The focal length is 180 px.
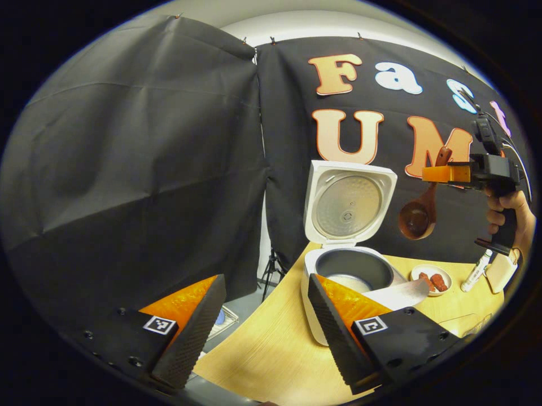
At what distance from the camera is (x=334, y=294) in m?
0.106

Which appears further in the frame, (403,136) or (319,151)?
(319,151)

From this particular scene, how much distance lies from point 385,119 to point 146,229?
0.995m

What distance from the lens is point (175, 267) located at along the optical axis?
0.527 m

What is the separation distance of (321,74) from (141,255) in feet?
3.762

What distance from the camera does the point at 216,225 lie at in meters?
0.704

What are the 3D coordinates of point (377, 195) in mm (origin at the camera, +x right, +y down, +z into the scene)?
(283, -23, 417)

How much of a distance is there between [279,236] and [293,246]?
112mm

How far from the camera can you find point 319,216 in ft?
1.474

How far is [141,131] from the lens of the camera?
35.4cm

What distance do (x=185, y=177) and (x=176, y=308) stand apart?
52.3 centimetres

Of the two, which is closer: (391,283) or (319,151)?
(391,283)

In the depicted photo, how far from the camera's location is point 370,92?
577mm

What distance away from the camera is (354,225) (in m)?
0.470

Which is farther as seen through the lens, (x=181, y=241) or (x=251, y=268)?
(x=251, y=268)

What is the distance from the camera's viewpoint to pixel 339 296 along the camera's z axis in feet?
0.334

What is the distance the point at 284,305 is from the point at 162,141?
628 mm

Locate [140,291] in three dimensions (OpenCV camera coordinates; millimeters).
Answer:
(-409, 316, 391)

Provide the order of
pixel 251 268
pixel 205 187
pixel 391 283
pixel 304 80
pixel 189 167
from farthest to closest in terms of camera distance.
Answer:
1. pixel 251 268
2. pixel 304 80
3. pixel 205 187
4. pixel 189 167
5. pixel 391 283

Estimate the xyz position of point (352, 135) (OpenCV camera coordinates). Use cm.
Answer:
(36.5, -34.7, 70.1)

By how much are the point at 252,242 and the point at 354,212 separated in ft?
2.366

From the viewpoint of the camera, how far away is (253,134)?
2.753ft

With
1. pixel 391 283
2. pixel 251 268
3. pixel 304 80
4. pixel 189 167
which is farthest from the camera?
pixel 251 268
